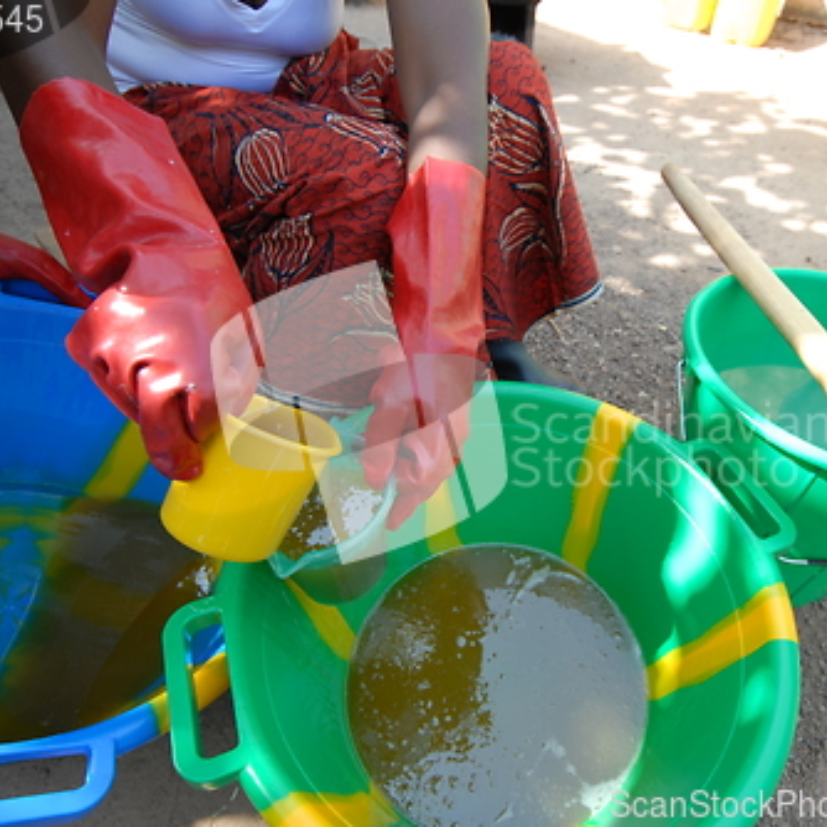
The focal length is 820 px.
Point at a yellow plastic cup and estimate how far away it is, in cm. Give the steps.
Location: (251, 481)
Opposite edges: (189, 545), (313, 414)
Apparent size = √((313 - 189)² + (545 - 414)²) = 180 px
Real size ≈ 11.8 cm
Depth = focal length · real size / apparent size = 820 · 11.8 / 180 = 53.8 cm
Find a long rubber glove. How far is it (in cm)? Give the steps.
Location: (144, 268)
Opposite edges: (70, 80), (199, 471)
Apparent size = √((199 - 70)² + (471 - 80)²) = 412 px
Real size ≈ 27.8 cm
Depth = focal length · real size / apparent size = 820 · 27.8 / 412 = 55.3 cm
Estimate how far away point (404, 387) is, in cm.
61.4
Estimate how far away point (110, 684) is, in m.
0.716
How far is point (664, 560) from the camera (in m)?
0.753
